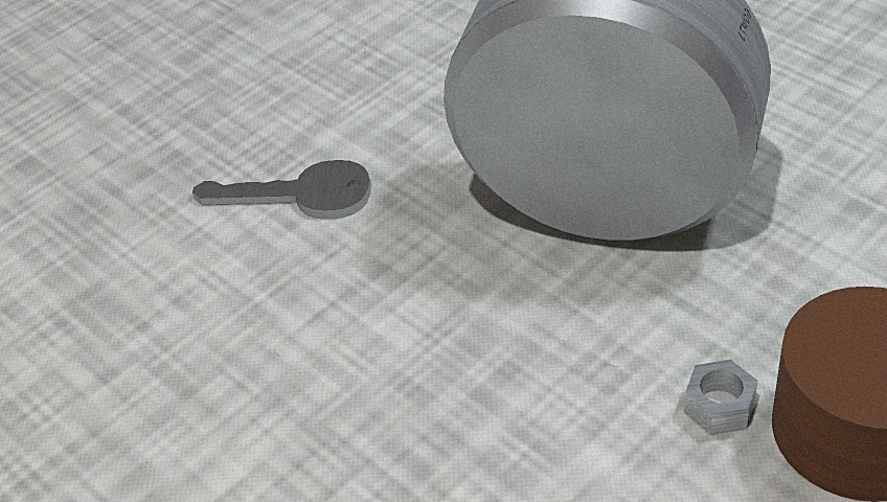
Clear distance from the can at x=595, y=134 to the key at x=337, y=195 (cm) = 3.8
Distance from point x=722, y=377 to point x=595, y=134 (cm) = 7.1
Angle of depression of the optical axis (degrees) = 45
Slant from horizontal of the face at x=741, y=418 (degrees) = 90
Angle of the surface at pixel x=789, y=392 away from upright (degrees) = 0
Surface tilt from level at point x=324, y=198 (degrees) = 0
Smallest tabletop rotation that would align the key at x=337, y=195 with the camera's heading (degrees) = 82
